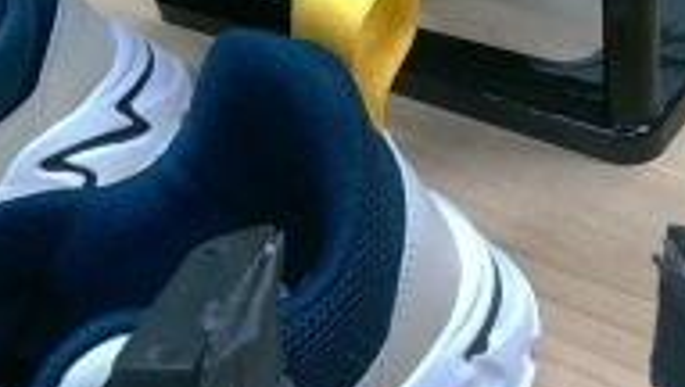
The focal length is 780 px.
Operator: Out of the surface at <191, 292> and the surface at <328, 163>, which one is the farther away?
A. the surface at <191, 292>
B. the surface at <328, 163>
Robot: B
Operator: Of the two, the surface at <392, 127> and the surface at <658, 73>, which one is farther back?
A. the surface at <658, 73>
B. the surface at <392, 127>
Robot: B
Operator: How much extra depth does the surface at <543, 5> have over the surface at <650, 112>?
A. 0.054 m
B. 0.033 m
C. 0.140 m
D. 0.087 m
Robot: D
